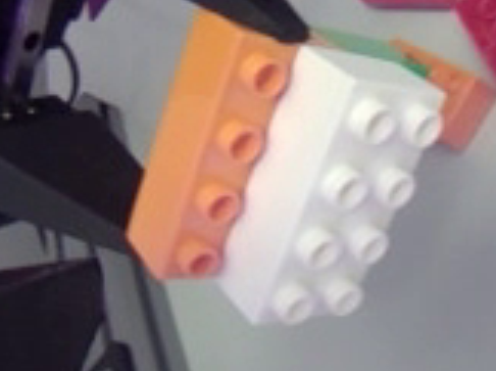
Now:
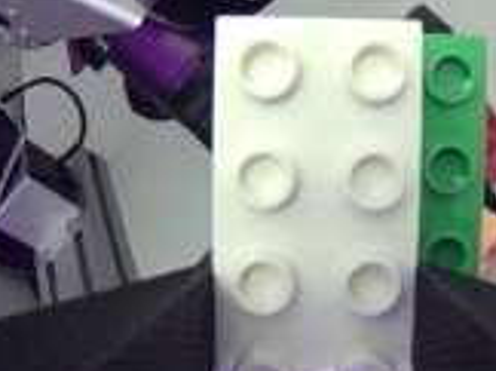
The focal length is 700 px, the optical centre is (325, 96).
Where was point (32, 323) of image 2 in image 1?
on the gripper
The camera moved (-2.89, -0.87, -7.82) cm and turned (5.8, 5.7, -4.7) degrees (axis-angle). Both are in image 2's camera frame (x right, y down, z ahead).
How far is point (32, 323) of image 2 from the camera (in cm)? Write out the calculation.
In image 1: it moves with the camera, so can't triangulate
Estimated depth ~ 6.7 cm
